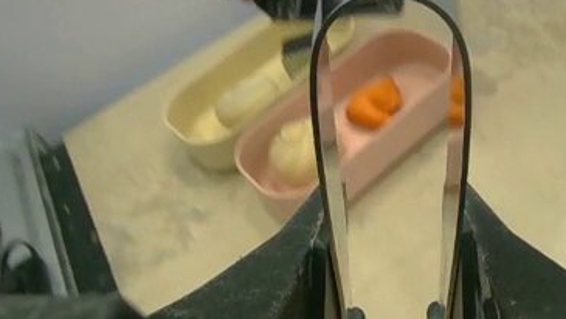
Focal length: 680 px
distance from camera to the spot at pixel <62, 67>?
It's 743 millimetres away.
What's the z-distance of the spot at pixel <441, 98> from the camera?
513 millimetres from the camera.
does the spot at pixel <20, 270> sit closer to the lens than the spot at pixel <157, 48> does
Yes
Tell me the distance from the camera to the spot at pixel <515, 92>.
Looks like 526 millimetres.
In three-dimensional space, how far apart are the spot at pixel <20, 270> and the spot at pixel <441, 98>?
About 365 millimetres apart.
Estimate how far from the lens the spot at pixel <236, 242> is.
I'd say 545 millimetres.
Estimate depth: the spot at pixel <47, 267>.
About 604 millimetres.
